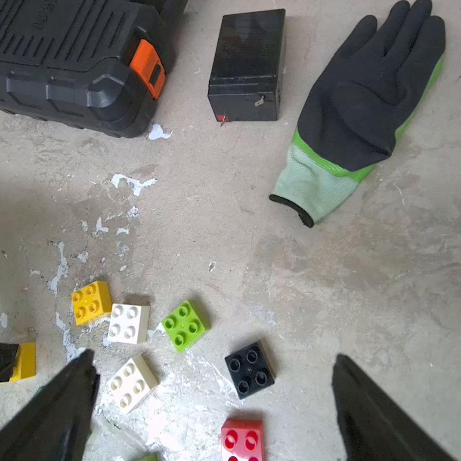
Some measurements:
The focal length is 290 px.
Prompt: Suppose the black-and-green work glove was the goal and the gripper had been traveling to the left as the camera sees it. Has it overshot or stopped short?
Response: overshot

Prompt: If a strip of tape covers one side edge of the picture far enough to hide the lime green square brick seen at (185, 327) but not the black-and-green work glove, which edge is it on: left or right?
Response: left

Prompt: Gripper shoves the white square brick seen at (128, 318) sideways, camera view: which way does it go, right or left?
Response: left

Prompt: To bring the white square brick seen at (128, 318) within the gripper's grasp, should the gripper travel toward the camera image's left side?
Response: yes

